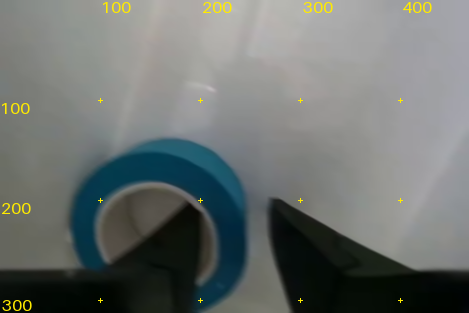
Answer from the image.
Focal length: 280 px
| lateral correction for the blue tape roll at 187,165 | left |
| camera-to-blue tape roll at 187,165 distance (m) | 0.089 |
